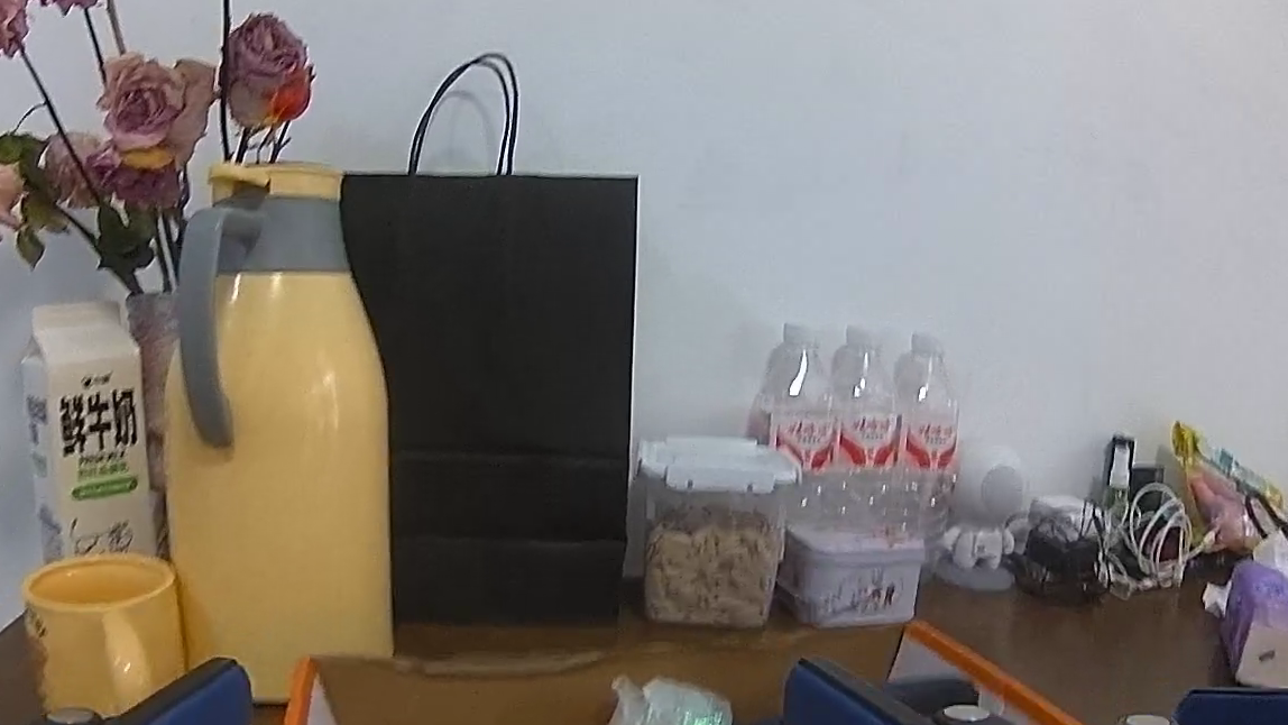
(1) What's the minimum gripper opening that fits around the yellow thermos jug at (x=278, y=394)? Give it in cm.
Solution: 13.0 cm.
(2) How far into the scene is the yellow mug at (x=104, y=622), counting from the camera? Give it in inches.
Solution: 15.6 in.
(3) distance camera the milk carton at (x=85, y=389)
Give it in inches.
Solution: 20.0 in.
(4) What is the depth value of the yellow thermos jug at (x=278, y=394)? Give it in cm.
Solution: 44.0 cm.
